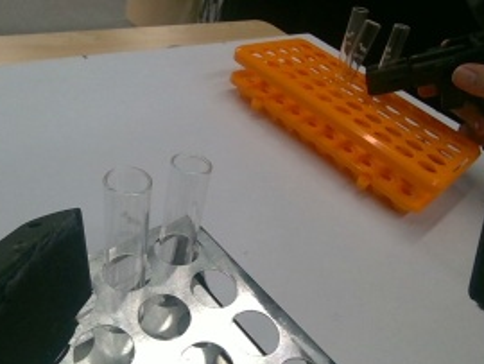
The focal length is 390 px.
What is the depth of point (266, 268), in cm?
26.6
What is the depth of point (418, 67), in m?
0.357
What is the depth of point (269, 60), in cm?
40.2
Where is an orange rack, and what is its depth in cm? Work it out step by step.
Position in the image: (400, 151)
Edge pixels: (235, 51), (449, 185)
Size in pixels = √((449 - 235)² + (185 - 51)²) = 252 px
Physical size ≈ 24.0 cm
Depth = focal length · physical size / size in pixels = 390 · 24.0 / 252 = 37.1 cm
